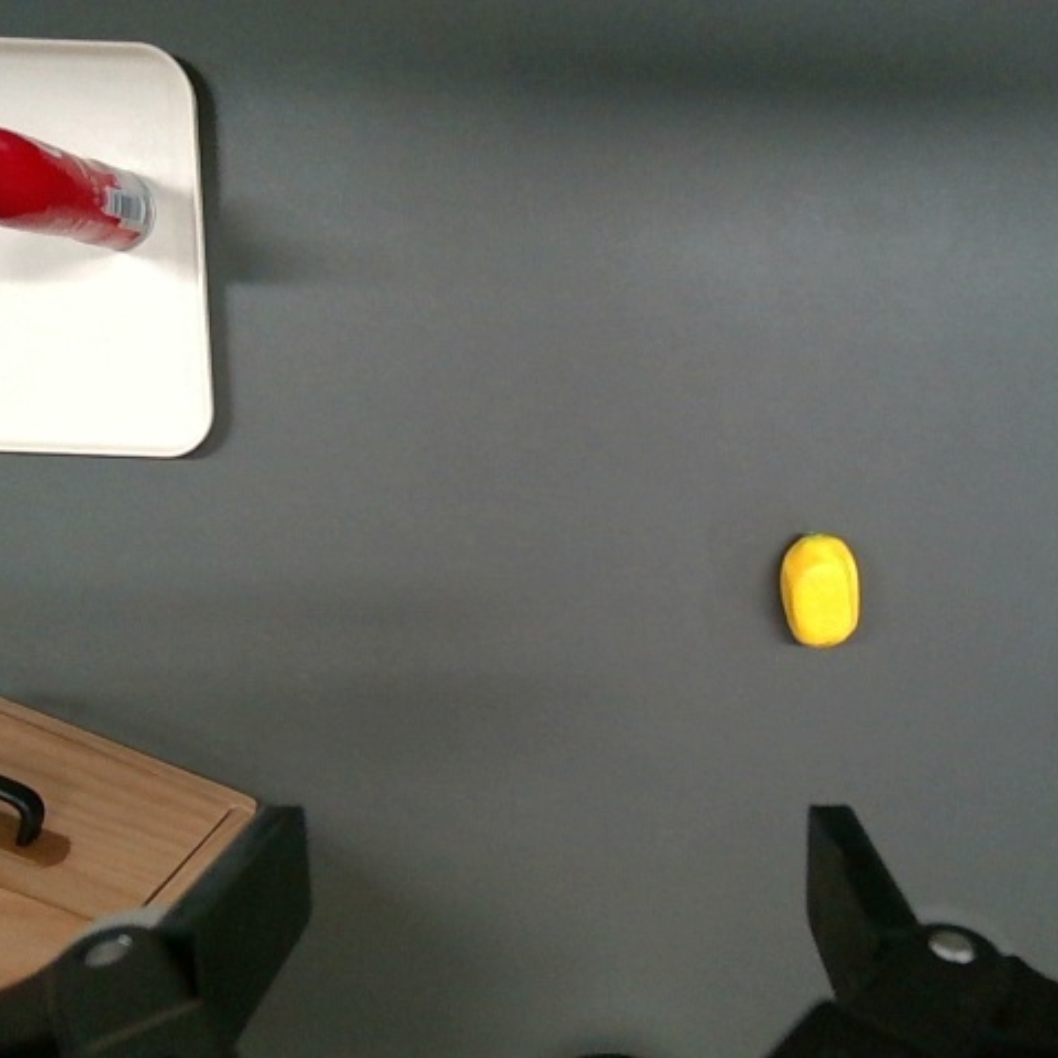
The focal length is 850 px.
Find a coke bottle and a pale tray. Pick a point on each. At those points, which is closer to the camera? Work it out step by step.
Coke bottle: at (18, 177), depth ≈ 44.3 cm
Pale tray: at (42, 355), depth ≈ 58.4 cm
Depths: 44.3 < 58.4
Closer to the camera: coke bottle
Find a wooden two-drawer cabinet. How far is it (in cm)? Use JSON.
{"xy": [54, 816], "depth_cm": 54.9}
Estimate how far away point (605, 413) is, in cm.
58.8
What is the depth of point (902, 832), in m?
0.651
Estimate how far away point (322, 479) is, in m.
0.599
